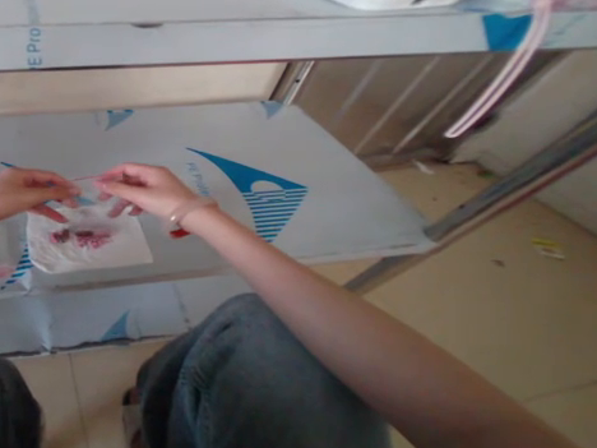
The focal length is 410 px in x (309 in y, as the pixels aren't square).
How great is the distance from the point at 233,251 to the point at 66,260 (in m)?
0.295

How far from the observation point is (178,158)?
73.5 centimetres

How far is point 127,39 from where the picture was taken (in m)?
0.192

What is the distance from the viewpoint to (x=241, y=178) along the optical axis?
2.475 ft

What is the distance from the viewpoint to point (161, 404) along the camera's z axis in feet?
1.642

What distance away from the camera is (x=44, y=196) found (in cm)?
34.9

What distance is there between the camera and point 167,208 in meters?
0.375

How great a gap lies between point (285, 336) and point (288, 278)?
0.053 meters

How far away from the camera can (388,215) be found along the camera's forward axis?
78.8cm

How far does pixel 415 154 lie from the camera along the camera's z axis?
1.884m

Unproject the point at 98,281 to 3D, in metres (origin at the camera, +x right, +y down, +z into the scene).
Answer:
(-0.251, 0.117, 0.540)

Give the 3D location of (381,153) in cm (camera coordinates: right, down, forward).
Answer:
(29.1, -36.0, 182.9)

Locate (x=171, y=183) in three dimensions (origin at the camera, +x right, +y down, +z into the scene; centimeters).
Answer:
(-11.0, -4.6, 39.5)

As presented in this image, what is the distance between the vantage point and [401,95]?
1472 mm

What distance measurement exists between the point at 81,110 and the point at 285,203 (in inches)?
18.22
